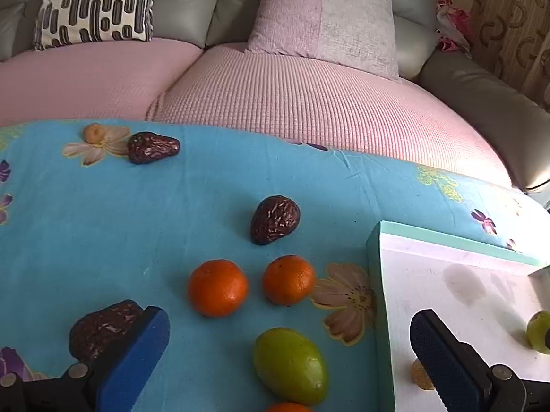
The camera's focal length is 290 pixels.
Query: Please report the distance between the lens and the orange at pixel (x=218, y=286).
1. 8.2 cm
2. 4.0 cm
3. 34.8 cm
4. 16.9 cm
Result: 4
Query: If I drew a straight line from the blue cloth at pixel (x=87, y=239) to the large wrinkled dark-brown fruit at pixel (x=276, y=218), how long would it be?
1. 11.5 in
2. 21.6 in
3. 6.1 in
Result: 3
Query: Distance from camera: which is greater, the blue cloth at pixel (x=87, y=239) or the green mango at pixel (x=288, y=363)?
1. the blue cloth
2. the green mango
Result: 1
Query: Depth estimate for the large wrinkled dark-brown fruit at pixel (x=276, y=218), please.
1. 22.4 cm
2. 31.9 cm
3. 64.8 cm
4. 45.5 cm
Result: 1
